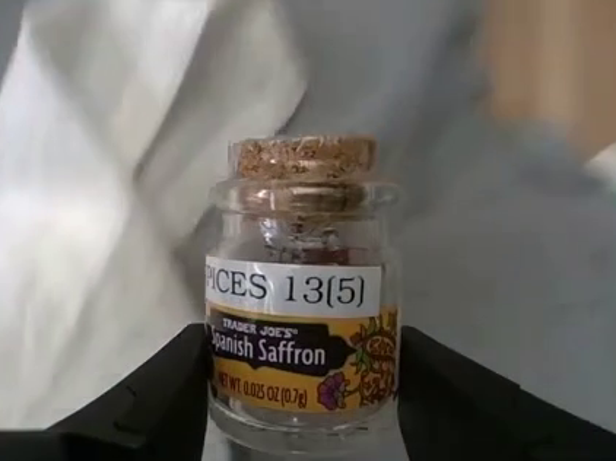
### Looking at this photo, what's the depth of the white printed label at 302,291, in mm?
It's 86 mm away.

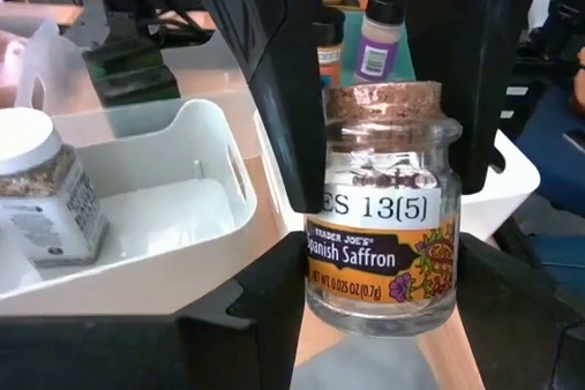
### Looking at this photo, what's the depth of the white tray at 167,174, in mm?
It's 319 mm away.

